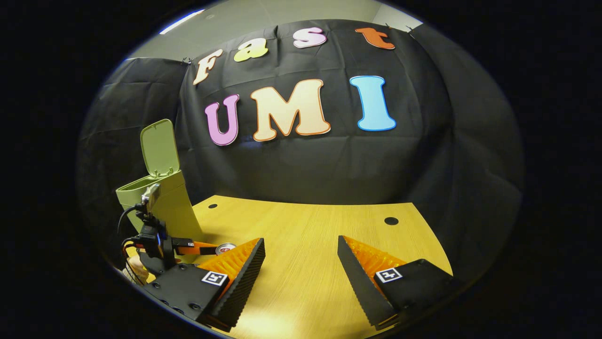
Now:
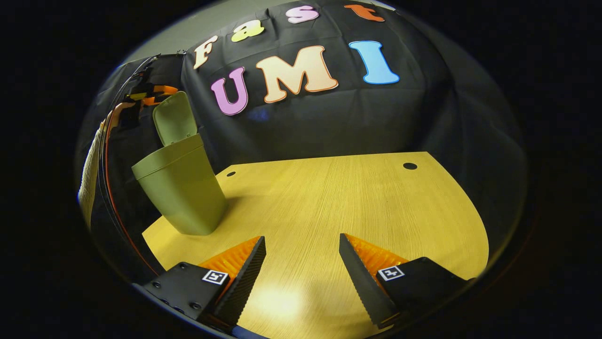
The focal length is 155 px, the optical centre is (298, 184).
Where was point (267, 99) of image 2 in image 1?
[256, 136]
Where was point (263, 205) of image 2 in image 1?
hidden
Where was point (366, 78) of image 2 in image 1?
[360, 123]
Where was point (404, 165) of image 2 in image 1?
[386, 219]
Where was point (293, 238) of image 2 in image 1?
[261, 290]
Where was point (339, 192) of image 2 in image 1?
[312, 248]
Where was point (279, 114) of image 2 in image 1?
[266, 154]
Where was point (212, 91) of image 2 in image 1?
[206, 115]
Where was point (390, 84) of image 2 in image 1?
[385, 130]
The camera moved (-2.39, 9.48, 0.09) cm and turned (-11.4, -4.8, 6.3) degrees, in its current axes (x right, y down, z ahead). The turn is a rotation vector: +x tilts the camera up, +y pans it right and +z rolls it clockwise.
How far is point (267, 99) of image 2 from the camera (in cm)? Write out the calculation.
Match in image 1: (256, 136)
Lens distortion: too large to triangulate
Estimated depth ~ 61.8 cm
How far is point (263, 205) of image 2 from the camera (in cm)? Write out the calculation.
Match in image 1: hidden, so can't triangulate
Estimated depth ~ 46.2 cm
